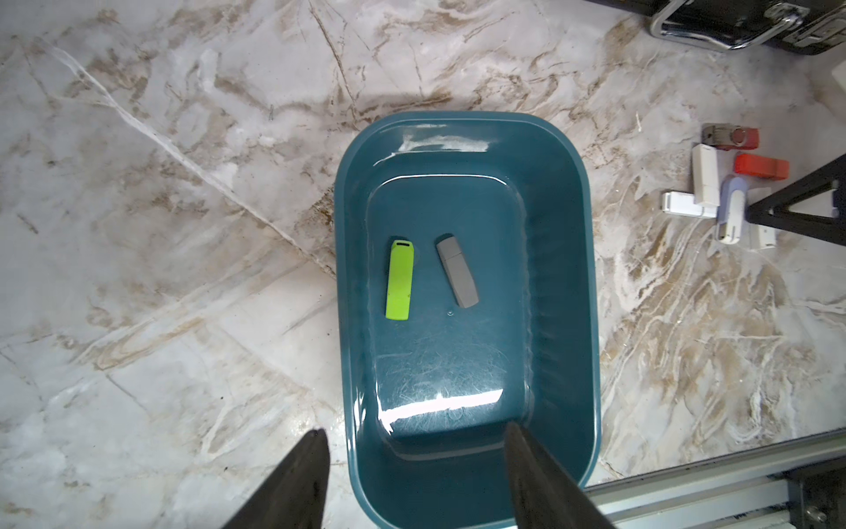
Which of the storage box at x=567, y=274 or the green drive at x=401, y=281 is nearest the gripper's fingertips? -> the green drive
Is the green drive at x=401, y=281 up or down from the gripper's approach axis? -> down
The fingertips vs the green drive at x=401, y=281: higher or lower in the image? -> lower
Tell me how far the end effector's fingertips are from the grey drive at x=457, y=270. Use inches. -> ~6.1 inches
